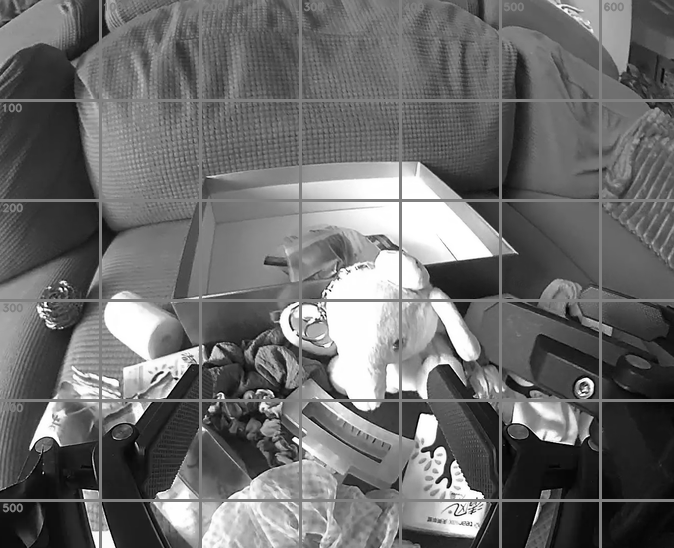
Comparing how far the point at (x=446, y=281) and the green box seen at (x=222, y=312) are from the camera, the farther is the point at (x=446, y=281).
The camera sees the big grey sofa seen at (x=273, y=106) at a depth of 30.4 centimetres.
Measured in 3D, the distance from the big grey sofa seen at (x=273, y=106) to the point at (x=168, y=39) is 16.3 centimetres.
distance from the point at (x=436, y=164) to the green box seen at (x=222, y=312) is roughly 33.8 centimetres
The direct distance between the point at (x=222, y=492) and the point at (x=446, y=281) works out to 21.0 centimetres.
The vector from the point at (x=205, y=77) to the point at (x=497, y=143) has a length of 42.2 centimetres.
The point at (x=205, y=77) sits 27.1 centimetres from the camera.
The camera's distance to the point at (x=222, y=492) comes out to 12.5 centimetres.
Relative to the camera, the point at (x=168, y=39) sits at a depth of 24.2 centimetres.
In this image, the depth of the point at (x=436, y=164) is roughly 39.1 centimetres.
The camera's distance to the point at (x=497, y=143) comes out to 41.1 centimetres.
